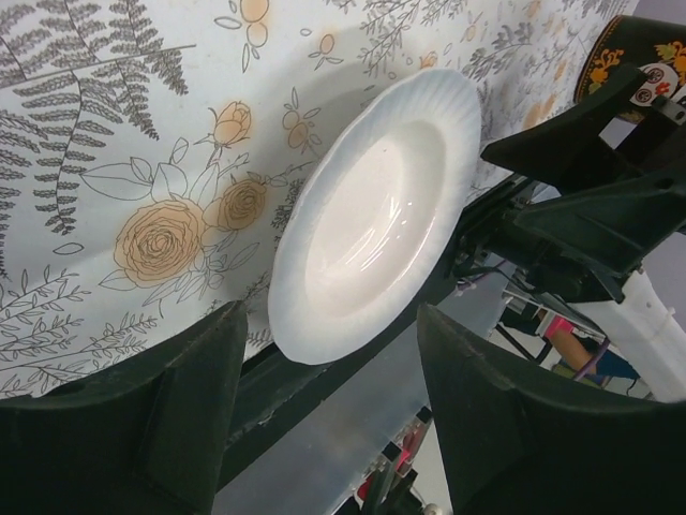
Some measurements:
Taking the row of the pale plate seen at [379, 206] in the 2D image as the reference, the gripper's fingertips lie below it.
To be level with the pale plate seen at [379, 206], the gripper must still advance 12.9 cm.
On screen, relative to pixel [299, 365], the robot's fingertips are higher.
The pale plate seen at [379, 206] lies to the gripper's right.
